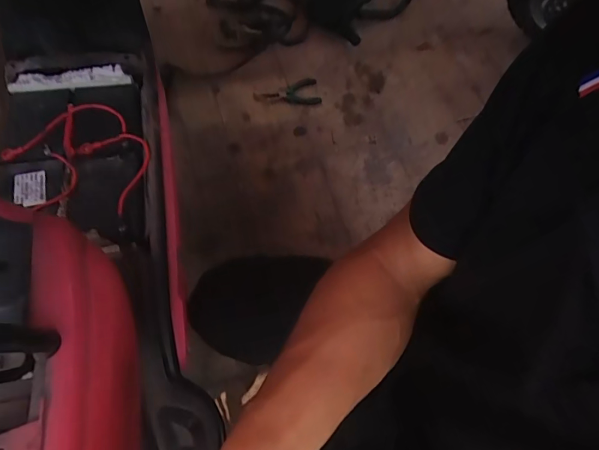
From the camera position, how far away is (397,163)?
1.02m

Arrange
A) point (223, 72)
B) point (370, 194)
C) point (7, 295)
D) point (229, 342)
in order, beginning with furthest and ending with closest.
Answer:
point (223, 72)
point (370, 194)
point (229, 342)
point (7, 295)

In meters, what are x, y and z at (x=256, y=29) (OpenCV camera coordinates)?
(-0.114, -0.522, 1.117)

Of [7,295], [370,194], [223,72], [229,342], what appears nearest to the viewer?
[7,295]

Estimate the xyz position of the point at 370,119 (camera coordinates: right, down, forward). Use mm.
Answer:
(181, -270, 1075)

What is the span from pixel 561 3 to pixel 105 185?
44.51 inches

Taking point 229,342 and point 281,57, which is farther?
point 281,57

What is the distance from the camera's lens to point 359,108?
1.09 metres

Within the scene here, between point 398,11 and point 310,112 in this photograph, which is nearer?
point 310,112

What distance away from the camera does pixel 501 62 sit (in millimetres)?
1150

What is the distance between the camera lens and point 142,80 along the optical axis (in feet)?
2.29

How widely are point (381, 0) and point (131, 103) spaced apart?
31.56 inches

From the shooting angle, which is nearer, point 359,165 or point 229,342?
point 229,342

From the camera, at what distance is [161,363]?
50.0cm

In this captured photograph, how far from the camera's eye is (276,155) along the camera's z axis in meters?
1.01

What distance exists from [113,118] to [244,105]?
1.474 feet

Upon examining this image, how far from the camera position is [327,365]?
301 millimetres

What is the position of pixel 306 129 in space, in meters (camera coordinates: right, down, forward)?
(0.018, -0.237, 1.035)

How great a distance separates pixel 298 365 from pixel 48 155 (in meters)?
0.52

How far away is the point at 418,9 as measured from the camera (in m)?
1.23

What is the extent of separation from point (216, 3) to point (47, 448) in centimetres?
107.0

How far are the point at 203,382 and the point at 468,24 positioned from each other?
47.56 inches

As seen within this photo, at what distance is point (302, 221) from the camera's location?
0.91 m
